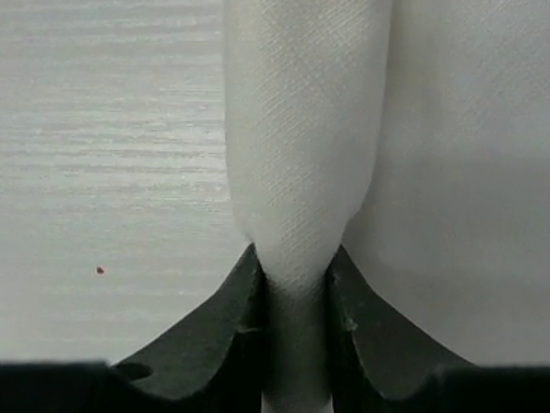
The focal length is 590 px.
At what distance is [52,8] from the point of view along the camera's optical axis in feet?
0.48

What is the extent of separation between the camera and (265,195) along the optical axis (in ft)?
0.45

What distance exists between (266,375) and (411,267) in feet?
0.16

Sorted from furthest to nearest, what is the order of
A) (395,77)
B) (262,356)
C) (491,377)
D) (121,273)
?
(121,273), (395,77), (262,356), (491,377)

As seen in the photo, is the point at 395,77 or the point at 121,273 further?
the point at 121,273

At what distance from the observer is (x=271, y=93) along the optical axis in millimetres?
133

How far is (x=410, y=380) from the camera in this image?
0.08m

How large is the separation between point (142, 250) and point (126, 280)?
1.0 centimetres

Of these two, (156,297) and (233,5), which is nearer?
(233,5)

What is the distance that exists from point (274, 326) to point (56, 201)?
0.07m

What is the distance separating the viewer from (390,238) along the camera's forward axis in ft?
0.50

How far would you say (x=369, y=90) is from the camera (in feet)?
0.44

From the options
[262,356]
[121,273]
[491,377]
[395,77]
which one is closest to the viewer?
[491,377]

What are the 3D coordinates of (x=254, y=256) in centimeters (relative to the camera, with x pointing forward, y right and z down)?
(14.5, -0.5, 1.2)

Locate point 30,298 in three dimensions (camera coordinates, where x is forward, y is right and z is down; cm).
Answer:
(16.9, -6.8, 2.6)

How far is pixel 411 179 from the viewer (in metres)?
0.15

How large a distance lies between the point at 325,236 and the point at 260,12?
0.174ft

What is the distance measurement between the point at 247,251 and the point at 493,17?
0.266 ft

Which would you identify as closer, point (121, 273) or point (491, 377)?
point (491, 377)

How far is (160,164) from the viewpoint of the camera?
0.15 m

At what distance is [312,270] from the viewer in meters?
0.14

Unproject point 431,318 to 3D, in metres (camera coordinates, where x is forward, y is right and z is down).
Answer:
(0.156, 0.041, 0.030)

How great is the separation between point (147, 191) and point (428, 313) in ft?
0.27
